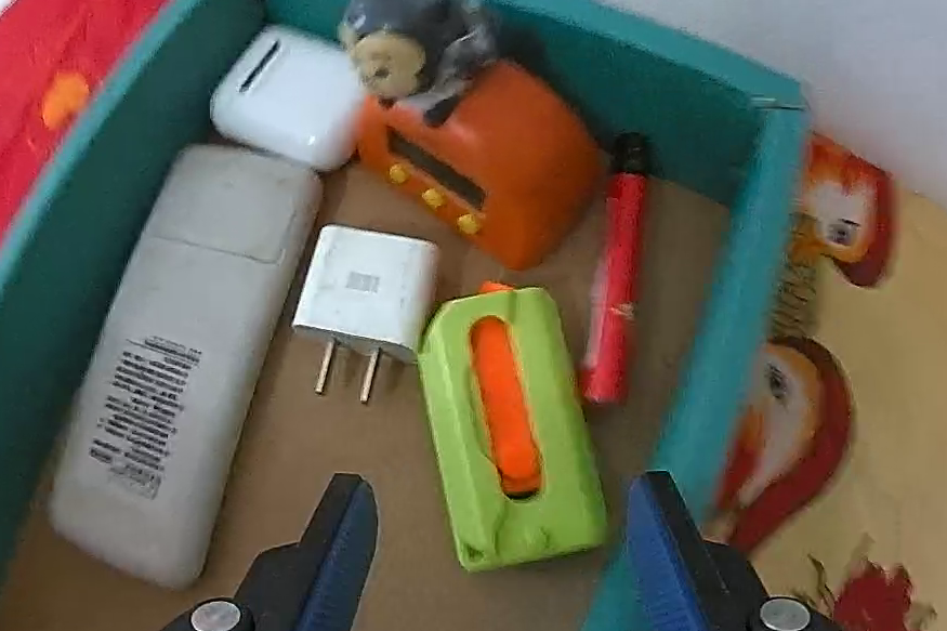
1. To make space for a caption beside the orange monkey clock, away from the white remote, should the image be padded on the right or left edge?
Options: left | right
right
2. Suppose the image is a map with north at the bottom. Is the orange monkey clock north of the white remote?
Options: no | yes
no
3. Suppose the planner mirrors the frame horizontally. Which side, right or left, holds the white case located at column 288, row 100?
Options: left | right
right
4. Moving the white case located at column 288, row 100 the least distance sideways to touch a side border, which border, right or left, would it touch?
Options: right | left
left
